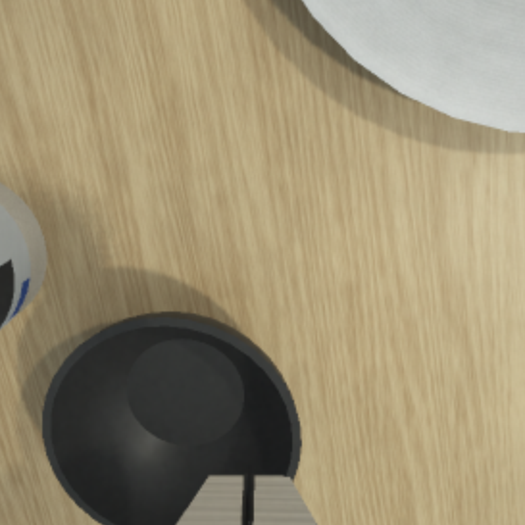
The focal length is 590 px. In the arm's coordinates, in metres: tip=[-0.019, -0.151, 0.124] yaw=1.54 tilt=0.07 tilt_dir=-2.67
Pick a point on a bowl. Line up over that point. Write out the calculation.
Bowl: pixel (164, 420)
Going straight down, the gripper lands at: (265, 313)
Gap right in the image ≈ -0.041 m
Gap up in the image ≈ -0.043 m
Image right, in the arm's axes = (cos(yaw), sin(yaw)) = (cos(1.54), sin(1.54)) = (0.031, 1.000)
Image up, in the arm's axes = (-sin(yaw), cos(yaw)) = (-1.000, 0.031)
Move = gap right × image right + gap up × image up = -0.041 × (0.031, 1.000) + (-0.043) × (-1.000, 0.031) = (0.042, -0.042) m
New position = tip + move = (-0.019, -0.151) + (0.042, -0.042) = (0.023, -0.193) m
Length of the move = √(0.042² + (-0.042)²) = 0.059 m
Lined up before the move (within 0.02 m)? 0.059 ≥ 0.02, so no
